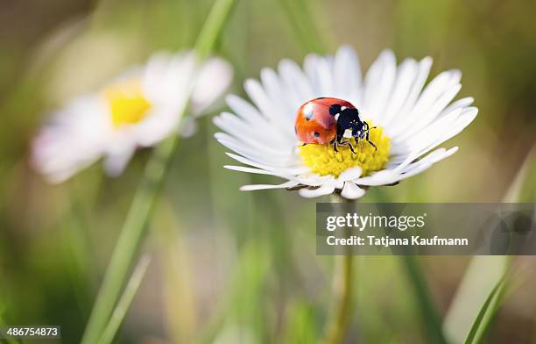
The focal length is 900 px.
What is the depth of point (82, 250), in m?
0.11
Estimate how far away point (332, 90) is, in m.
0.09
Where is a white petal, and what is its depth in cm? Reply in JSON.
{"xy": [379, 85], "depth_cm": 8.7}
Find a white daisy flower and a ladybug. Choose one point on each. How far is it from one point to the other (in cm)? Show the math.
White daisy flower: pixel (375, 104), depth ≈ 8.7 cm
Ladybug: pixel (330, 123), depth ≈ 8.0 cm
Gap in the image plane ≈ 0.5 cm
Depth gap = 8.7 − 8.0 = 0.7 cm
Distance = √(gap in the image plane² + depth gap²) = √(0.5² + 0.7²) = 0.9 cm
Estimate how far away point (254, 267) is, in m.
0.10
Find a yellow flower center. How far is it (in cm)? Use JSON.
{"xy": [346, 157], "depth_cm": 8.1}
